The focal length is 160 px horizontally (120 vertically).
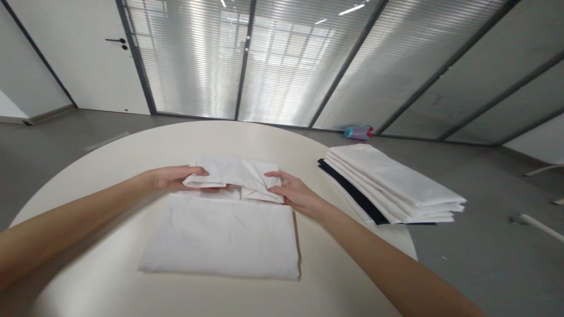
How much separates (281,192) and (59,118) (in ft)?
8.64

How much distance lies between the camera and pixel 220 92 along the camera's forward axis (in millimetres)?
4144

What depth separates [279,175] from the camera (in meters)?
0.40

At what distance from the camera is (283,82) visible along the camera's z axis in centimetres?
638.5

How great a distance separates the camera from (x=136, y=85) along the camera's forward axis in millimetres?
1497

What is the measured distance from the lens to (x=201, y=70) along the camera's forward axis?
3204 mm

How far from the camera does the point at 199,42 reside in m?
2.60

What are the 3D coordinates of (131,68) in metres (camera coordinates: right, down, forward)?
(-1.537, -1.235, 1.349)

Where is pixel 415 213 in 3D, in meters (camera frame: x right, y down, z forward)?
(0.227, 0.126, 0.357)

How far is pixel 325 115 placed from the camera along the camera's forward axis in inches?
100.75

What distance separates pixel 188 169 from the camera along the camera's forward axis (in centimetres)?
30.5

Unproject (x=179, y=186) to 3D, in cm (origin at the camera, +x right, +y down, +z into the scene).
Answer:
(-22.1, 8.3, 32.5)

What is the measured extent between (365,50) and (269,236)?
4199 millimetres

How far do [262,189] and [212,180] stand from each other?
11.1cm

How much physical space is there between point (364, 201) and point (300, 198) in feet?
0.54

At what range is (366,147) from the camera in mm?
501
